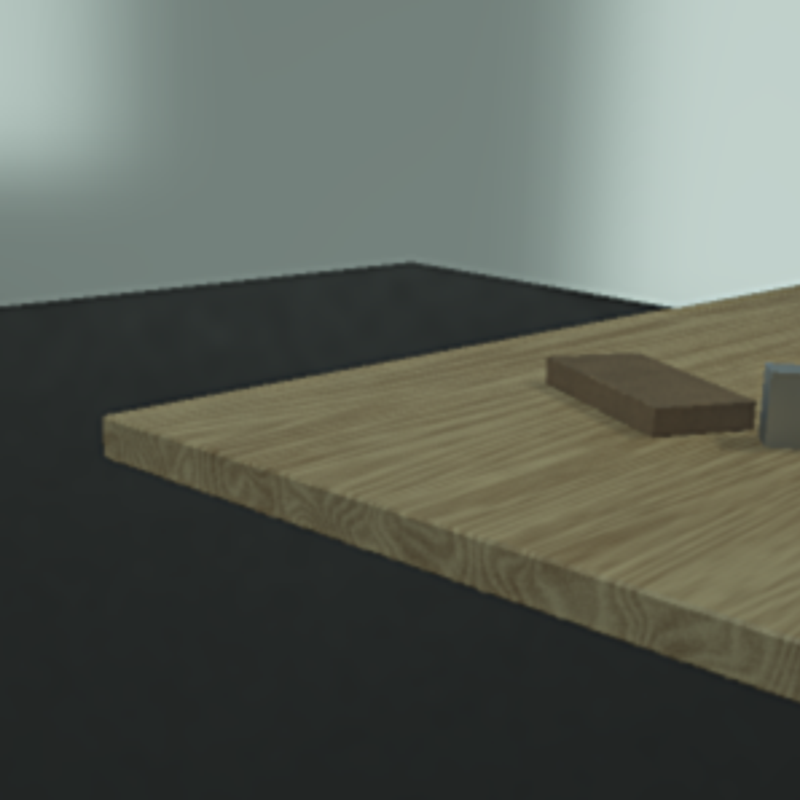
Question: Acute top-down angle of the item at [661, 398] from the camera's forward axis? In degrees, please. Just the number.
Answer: 21

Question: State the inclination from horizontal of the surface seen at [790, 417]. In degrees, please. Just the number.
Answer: 90

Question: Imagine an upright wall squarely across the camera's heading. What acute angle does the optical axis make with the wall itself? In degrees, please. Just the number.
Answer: 76

